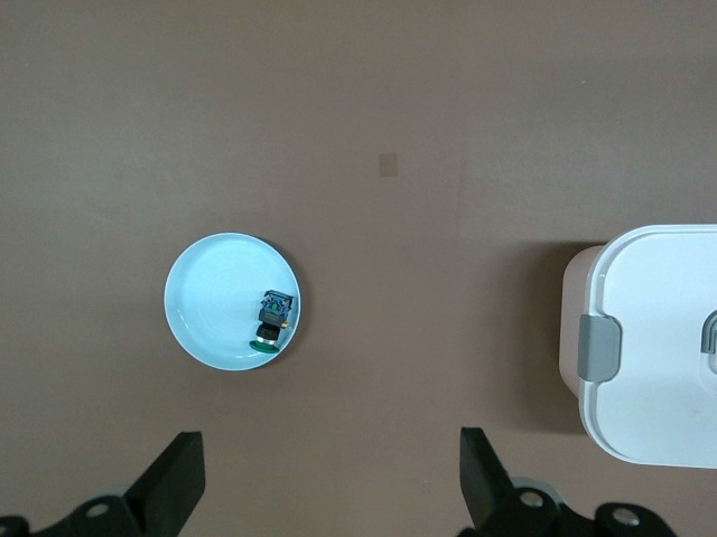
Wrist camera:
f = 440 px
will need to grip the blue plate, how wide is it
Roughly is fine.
184 mm.
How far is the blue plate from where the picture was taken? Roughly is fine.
591 mm.
